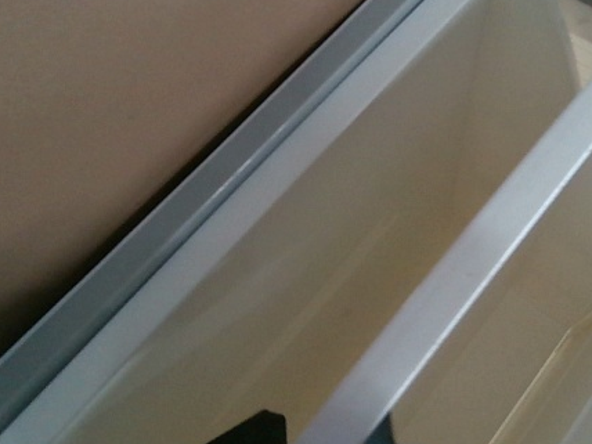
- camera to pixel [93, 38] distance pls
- Depth: 11.4 cm.
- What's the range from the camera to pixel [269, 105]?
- That's 16.4 cm.
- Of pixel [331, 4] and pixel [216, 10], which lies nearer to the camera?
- pixel [216, 10]
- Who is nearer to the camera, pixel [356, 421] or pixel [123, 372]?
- Looks like pixel [356, 421].
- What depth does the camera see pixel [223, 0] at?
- Around 13.2 cm.
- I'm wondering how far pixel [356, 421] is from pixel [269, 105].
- About 9.5 cm.
